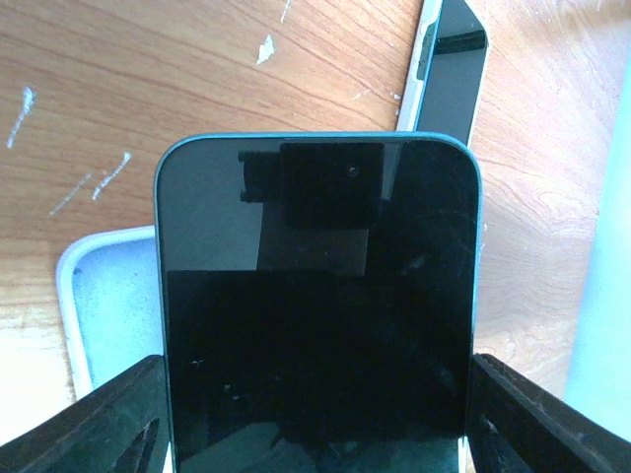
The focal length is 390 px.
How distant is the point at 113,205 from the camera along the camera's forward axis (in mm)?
137

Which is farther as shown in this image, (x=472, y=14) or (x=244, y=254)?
(x=472, y=14)

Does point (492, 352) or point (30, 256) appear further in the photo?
point (492, 352)

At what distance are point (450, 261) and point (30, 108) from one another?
0.423 feet

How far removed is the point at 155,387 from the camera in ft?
0.28

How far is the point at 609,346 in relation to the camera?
63.7cm

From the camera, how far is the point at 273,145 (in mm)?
82

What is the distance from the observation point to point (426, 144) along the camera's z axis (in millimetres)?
83

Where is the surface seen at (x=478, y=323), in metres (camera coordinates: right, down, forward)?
(0.159, 0.082, 0.367)

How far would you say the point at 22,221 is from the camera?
0.12 meters

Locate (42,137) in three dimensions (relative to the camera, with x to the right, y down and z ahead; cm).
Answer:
(-8.4, -3.1, 12.0)

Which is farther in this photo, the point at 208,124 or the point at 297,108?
the point at 297,108

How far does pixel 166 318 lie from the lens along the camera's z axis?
85mm

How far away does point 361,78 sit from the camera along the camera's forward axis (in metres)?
0.21

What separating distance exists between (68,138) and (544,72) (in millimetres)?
437

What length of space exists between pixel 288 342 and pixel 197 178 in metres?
0.04

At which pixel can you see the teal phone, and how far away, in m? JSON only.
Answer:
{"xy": [315, 286], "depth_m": 0.086}

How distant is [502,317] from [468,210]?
1.227 ft
